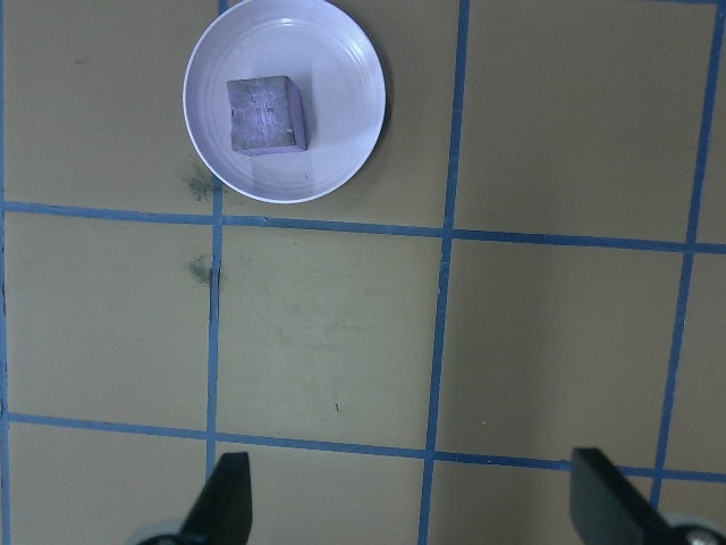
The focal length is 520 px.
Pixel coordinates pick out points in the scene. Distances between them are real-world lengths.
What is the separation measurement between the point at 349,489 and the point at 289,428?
95 millimetres

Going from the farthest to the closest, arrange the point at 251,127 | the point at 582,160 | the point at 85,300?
the point at 85,300, the point at 582,160, the point at 251,127

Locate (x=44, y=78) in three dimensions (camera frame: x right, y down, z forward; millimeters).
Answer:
(-342, -200, 549)

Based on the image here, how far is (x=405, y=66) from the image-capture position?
0.523 meters

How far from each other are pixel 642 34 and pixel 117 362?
639 mm

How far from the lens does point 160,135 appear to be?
21.56 inches

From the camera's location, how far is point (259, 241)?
0.553 m

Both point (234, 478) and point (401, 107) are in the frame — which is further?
point (401, 107)

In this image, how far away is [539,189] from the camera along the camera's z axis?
0.527 m

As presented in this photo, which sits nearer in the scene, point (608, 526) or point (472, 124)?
point (608, 526)

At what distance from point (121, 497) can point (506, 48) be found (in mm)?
638

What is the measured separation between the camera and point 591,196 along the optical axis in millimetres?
524

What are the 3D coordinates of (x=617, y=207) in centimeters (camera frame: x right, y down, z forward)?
(24.8, -6.2, 52.3)

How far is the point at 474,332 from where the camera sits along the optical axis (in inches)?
21.56

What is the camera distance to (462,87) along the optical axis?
52.2 cm

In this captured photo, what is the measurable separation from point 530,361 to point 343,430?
0.698 ft

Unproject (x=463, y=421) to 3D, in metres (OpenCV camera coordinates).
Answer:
(0.100, 0.162, 0.559)

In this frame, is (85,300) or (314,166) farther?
(85,300)

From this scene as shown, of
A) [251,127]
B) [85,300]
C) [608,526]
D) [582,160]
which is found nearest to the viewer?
[608,526]

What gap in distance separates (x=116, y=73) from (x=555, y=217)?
47.5 cm

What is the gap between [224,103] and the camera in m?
0.534

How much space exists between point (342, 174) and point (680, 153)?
1.093 feet

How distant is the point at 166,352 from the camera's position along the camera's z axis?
1.881 feet
